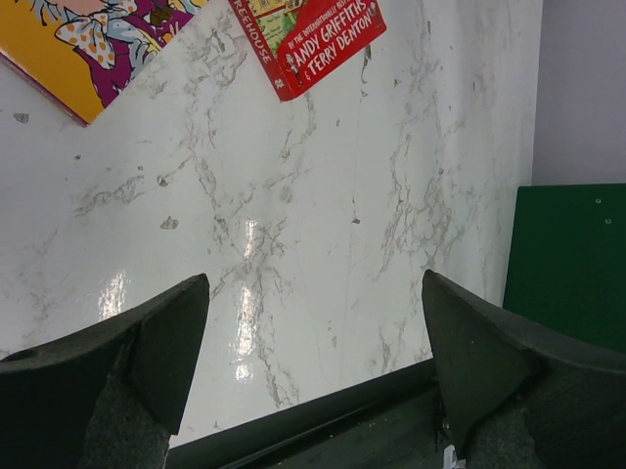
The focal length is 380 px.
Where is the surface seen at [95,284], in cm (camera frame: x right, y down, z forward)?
(-11.8, 2.6, 20.1)

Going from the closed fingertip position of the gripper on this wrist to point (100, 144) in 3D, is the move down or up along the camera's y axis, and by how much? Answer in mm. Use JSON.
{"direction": "up", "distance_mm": 67}

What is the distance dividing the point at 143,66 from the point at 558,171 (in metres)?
0.78

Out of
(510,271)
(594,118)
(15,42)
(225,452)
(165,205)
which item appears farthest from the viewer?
(594,118)

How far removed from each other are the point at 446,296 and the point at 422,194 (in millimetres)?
328

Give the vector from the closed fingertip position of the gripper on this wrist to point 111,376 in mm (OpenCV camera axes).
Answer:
(-42, 11, -68)

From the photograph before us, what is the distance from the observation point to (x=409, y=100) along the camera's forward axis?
0.41 metres

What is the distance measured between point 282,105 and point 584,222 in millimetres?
531

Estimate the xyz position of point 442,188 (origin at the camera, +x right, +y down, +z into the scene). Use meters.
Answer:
(0.151, -0.058, 0.466)

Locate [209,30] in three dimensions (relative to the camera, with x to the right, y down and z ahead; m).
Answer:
(-0.069, -0.129, 0.239)

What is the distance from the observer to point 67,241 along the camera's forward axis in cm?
19.0

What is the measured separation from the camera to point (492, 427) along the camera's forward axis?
0.290ft

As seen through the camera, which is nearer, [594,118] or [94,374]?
[94,374]

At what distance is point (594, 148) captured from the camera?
2.300 ft

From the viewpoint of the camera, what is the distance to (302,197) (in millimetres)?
303

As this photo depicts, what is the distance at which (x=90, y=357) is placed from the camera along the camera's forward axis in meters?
0.07

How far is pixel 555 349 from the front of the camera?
7.4 centimetres

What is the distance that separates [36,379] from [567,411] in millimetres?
85

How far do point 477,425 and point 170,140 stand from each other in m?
0.21

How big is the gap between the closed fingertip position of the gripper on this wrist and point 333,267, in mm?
184

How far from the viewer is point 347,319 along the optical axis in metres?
0.35

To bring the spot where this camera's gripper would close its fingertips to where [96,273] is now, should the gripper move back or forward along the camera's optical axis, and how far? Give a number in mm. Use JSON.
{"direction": "forward", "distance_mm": 51}

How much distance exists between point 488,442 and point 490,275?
548mm

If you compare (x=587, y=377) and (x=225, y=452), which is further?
(x=225, y=452)

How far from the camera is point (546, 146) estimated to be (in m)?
0.75

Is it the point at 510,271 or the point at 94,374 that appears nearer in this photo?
the point at 94,374

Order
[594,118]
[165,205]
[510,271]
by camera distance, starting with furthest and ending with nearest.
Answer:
[594,118] → [510,271] → [165,205]
